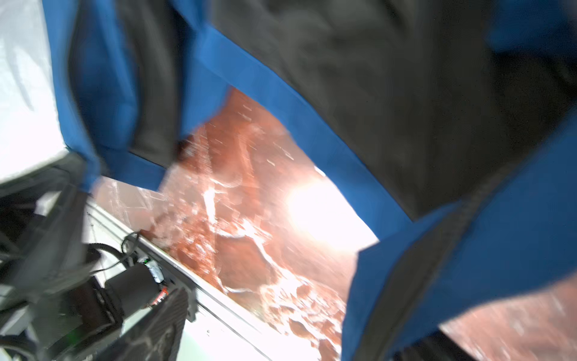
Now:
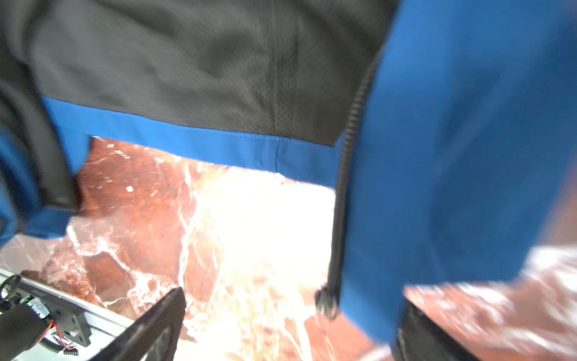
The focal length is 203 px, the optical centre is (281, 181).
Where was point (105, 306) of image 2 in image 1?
[225, 291]
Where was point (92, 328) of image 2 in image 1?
[200, 306]
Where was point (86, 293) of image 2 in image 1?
[205, 272]
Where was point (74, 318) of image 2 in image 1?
[186, 290]
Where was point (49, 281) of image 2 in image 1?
[166, 247]
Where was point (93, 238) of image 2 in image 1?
[237, 219]
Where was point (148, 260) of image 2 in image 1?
[311, 264]
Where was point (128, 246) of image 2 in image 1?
[286, 240]
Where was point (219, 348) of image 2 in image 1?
out of view
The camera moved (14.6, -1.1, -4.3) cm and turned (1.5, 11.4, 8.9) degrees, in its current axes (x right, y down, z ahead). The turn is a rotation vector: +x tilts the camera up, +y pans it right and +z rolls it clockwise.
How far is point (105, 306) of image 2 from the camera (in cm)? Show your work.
Same point in image 1: (225, 291)
Lens distortion: small, but non-square pixels can throw off triangulation
Depth by eye: about 28.3 cm
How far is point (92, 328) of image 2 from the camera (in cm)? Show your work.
Same point in image 1: (200, 306)
Lens distortion: small, but non-square pixels can throw off triangulation
Depth by eye: about 31.8 cm
